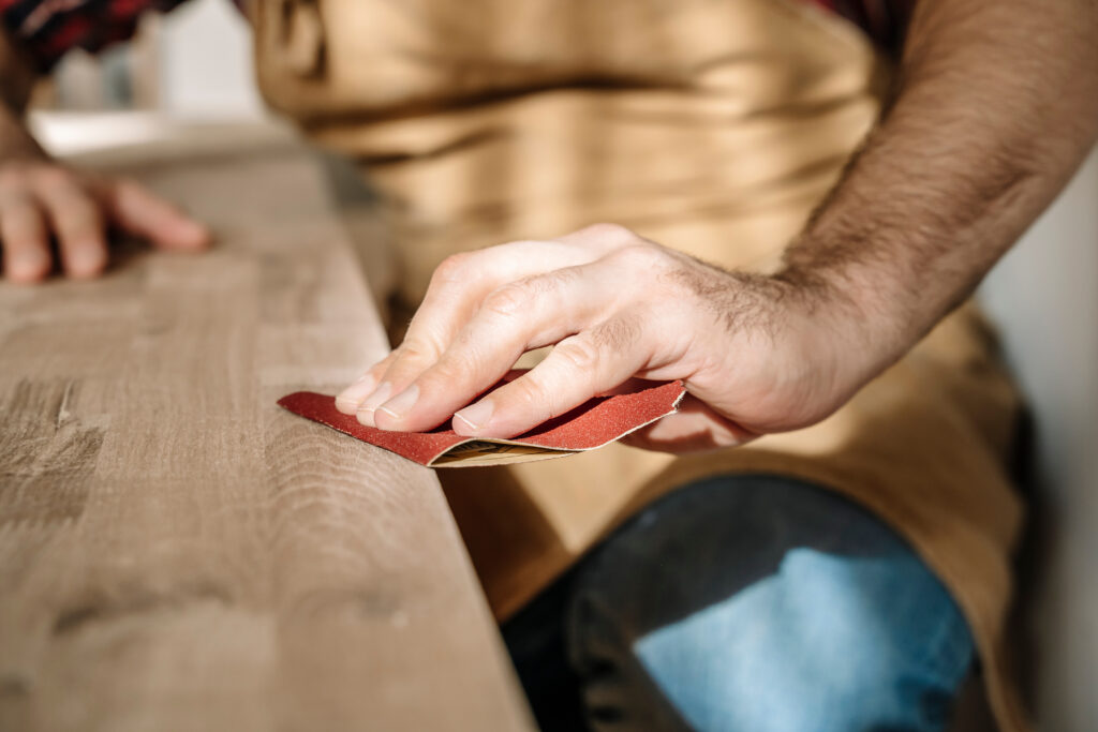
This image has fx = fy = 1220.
[INFO] farther from viewpoint point (1021,101) vs point (258,487): point (1021,101)
[INFO] the red sandpaper/point (830,305) farther from lens: point (830,305)
[INFO] point (1007,223) camera distance: 53.7cm
